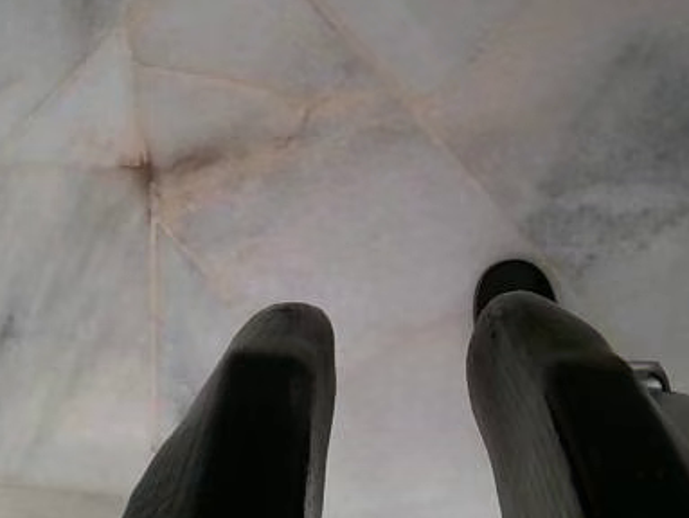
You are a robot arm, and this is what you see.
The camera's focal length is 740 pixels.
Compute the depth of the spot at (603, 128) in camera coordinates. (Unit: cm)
62.8 centimeters
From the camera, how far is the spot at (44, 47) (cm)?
73.1 centimeters
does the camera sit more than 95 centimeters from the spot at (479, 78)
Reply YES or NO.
NO
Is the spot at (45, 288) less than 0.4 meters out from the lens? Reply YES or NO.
NO
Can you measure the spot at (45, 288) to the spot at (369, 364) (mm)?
337 millimeters
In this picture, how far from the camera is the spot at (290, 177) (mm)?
682 millimeters
